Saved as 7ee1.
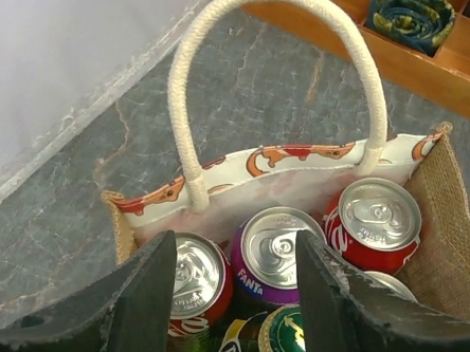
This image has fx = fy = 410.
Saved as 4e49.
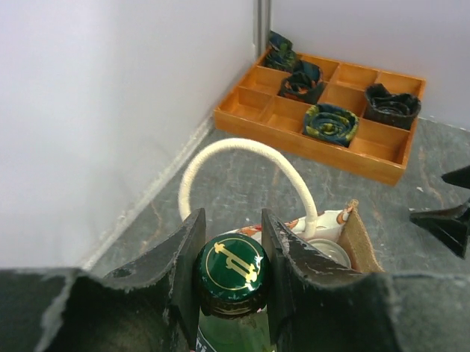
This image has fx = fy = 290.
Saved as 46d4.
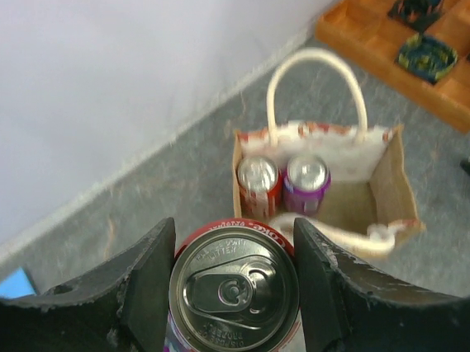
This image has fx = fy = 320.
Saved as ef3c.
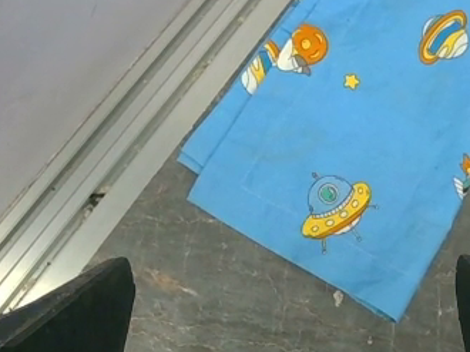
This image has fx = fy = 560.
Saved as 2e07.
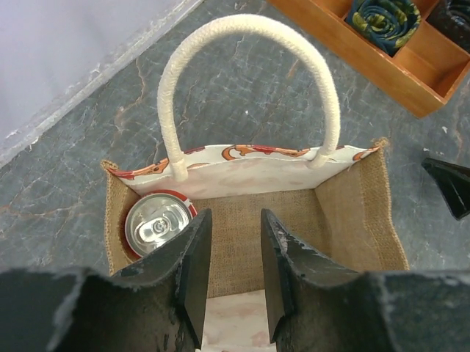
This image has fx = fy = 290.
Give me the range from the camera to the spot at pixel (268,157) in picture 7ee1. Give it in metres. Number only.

0.256

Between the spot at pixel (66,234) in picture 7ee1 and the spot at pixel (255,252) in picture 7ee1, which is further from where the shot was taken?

spot at pixel (66,234) in picture 7ee1

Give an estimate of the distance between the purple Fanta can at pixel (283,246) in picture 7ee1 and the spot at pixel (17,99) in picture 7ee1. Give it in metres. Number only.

0.255

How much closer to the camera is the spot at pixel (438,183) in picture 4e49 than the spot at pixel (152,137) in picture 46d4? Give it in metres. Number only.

0.099

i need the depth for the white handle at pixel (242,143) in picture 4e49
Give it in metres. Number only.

0.237

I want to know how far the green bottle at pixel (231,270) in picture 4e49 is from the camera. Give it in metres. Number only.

0.100

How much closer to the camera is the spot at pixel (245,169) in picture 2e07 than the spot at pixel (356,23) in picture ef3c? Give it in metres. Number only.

0.157

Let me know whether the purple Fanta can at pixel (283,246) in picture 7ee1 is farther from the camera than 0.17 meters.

Yes.

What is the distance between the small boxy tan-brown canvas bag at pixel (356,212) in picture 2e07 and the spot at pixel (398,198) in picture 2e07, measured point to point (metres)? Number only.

0.168

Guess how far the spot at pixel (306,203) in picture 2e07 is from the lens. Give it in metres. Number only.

0.356

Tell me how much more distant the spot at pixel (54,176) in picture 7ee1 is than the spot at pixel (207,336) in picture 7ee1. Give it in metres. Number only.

0.143

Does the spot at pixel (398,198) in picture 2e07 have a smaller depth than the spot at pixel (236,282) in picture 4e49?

No.

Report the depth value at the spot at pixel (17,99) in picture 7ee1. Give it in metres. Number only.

0.347

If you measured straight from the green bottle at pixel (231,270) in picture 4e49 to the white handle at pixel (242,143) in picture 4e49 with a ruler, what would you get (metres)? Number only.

0.149

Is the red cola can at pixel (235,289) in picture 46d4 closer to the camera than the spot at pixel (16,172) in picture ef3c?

Yes.

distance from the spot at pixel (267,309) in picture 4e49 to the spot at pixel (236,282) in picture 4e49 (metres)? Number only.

0.018

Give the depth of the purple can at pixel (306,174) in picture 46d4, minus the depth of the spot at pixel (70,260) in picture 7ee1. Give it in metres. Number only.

0.060

